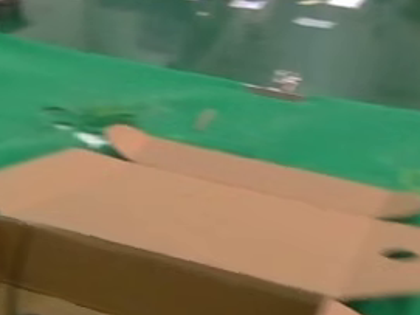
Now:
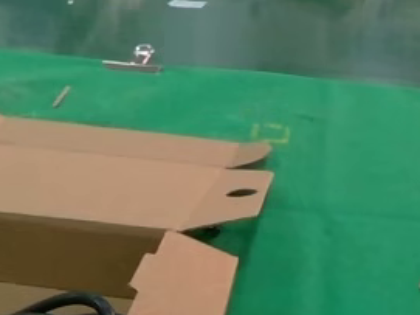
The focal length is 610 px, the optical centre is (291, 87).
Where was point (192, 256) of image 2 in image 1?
out of view
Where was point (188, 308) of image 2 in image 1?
out of view
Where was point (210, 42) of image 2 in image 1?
[334, 63]
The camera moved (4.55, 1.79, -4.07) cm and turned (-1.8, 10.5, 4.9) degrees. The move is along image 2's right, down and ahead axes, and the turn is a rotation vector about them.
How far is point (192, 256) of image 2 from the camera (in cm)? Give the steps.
Same point in image 1: out of view, so can't triangulate
Depth ≈ 36.4 cm
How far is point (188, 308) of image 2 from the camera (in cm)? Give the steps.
Same point in image 1: out of view, so can't triangulate
Depth ≈ 32.7 cm
